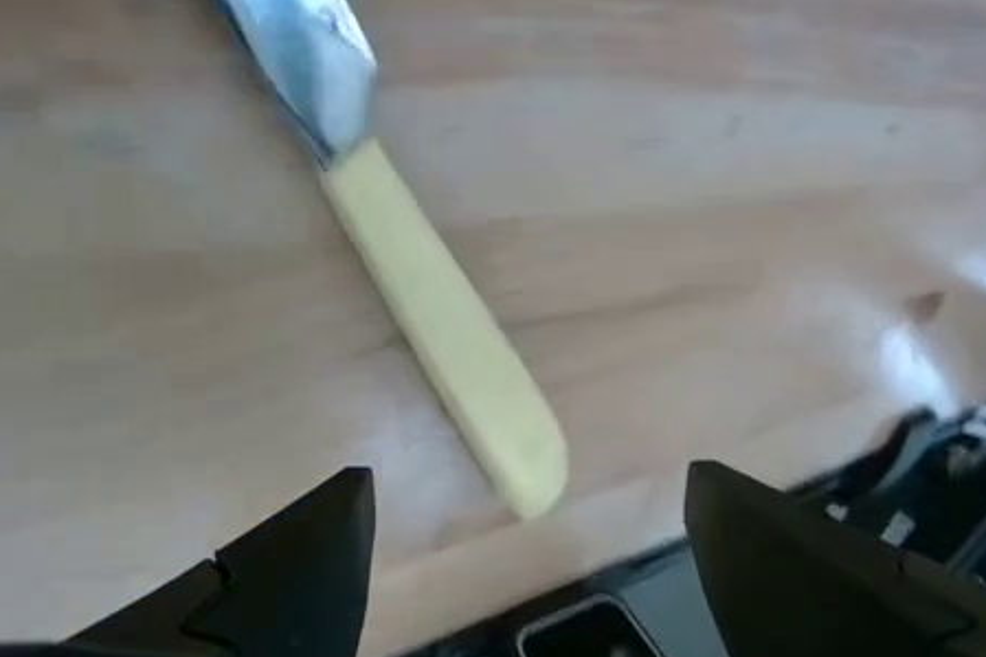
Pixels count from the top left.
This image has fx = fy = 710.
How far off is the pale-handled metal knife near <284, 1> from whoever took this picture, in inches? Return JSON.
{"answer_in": 3.4}
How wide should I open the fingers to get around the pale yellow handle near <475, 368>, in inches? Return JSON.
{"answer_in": 0.6}
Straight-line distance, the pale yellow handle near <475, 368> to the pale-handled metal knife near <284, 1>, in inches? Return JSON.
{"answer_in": 2.8}
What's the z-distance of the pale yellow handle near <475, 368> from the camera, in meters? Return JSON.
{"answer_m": 0.136}
